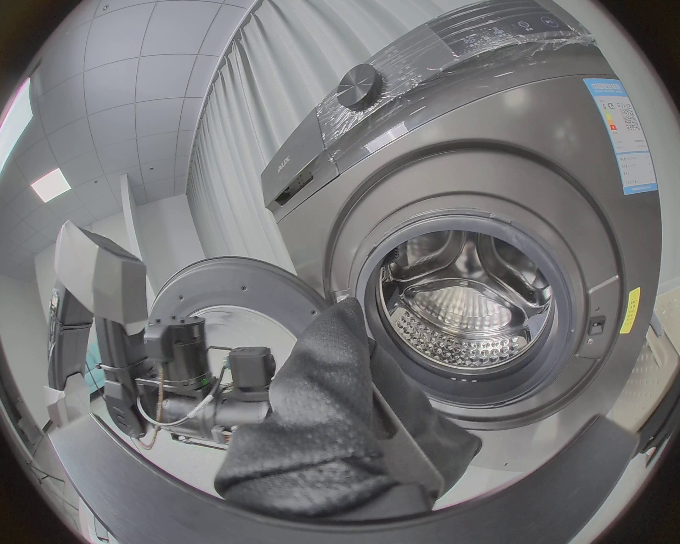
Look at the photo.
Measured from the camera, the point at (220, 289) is 0.285 m away.
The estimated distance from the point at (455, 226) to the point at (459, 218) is 0.010 m.
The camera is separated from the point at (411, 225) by 0.207 m.
